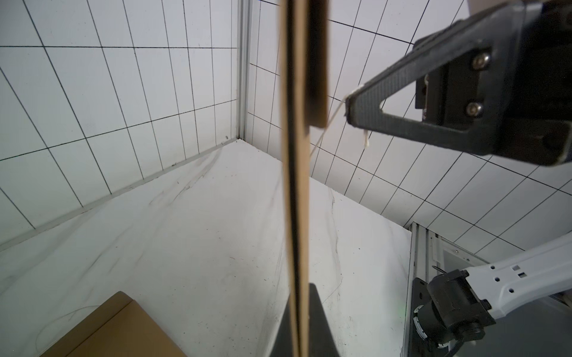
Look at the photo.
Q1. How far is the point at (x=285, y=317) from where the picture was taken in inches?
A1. 2.9

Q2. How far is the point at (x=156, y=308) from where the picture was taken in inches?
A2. 13.5

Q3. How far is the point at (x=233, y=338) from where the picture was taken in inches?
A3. 13.2

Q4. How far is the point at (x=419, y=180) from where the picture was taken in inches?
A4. 23.0

